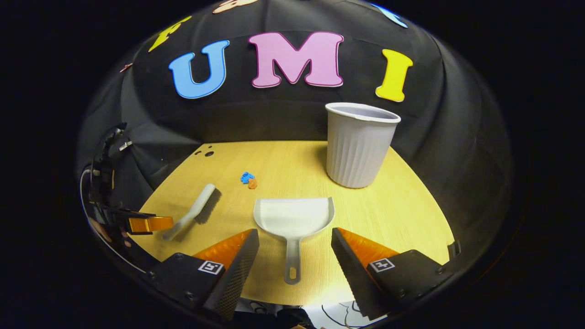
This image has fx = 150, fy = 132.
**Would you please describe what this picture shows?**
A fisheye view shows a gripper over a wooden table with a dustpan, a brush, a ribbed white container and small blue and orange scraps, in front of a black backdrop with colourful letters.

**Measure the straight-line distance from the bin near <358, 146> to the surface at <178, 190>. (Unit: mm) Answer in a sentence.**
The distance is about 654 mm.

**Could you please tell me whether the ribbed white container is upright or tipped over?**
Upright

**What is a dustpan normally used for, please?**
Collecting swept-up dirt and debris

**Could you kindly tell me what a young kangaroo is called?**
A joey

